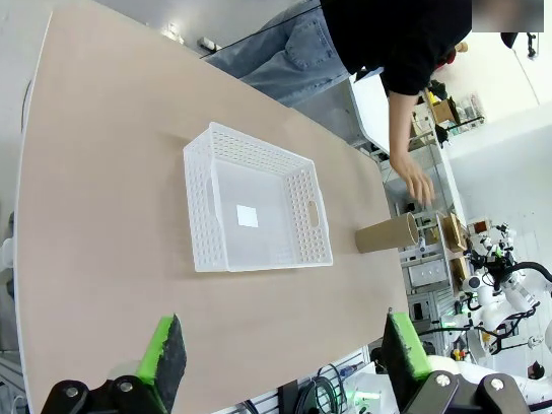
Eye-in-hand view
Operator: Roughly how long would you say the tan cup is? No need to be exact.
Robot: Roughly 169 millimeters.
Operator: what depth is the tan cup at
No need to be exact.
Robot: Roughly 917 millimeters.
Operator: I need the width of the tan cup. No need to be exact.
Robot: Roughly 70 millimeters.
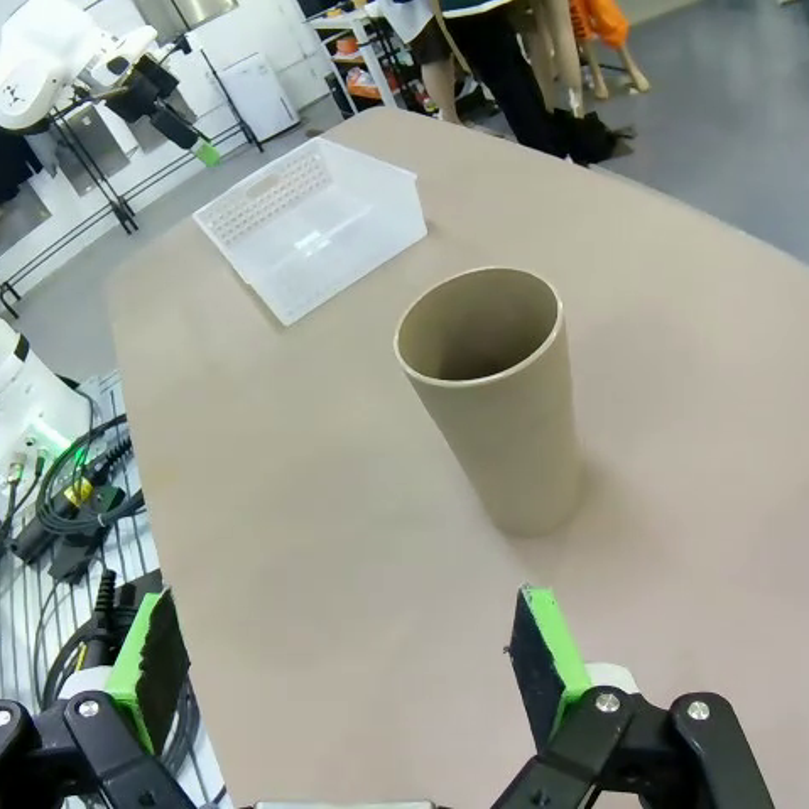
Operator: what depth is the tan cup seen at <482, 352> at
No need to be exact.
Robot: Roughly 351 millimeters.
